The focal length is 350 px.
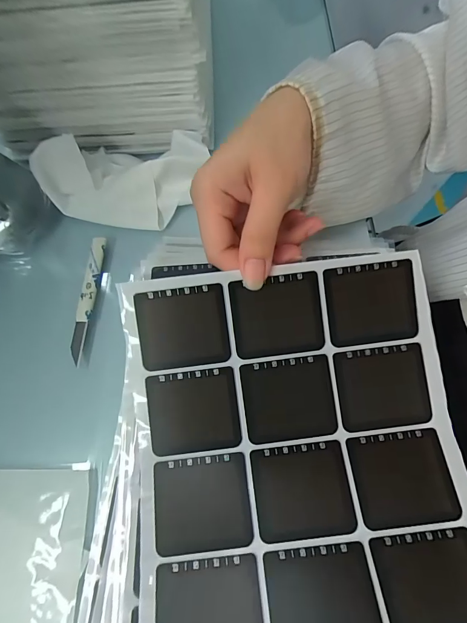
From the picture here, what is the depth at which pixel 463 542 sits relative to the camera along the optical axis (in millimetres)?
191

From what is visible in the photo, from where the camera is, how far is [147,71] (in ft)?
0.894

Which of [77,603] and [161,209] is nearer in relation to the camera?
[77,603]

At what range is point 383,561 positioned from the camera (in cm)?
19.2

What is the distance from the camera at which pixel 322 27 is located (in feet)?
3.324

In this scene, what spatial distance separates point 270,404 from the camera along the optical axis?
221 mm

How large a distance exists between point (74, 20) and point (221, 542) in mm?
345

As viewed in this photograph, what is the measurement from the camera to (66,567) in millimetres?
209

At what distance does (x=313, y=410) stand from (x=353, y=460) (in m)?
0.037

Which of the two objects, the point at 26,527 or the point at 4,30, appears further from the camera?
the point at 4,30

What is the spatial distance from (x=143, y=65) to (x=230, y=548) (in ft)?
1.096

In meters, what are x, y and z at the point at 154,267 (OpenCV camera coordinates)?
(-0.061, -0.034, 0.274)

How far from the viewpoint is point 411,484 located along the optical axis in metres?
0.208

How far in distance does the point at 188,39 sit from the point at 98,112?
100 mm

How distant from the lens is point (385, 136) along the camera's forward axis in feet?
0.831

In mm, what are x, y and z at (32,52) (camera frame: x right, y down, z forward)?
(-146, -188, 256)

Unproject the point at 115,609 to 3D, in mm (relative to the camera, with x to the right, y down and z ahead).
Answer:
(-65, 164, 194)

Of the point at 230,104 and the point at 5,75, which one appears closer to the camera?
the point at 5,75

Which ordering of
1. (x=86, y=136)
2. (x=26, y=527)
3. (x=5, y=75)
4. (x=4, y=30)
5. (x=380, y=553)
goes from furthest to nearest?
(x=86, y=136)
(x=5, y=75)
(x=4, y=30)
(x=26, y=527)
(x=380, y=553)

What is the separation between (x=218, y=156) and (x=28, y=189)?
192mm

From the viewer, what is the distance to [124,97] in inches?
11.41

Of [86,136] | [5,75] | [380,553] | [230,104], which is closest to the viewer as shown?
[380,553]

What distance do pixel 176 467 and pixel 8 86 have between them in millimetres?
315
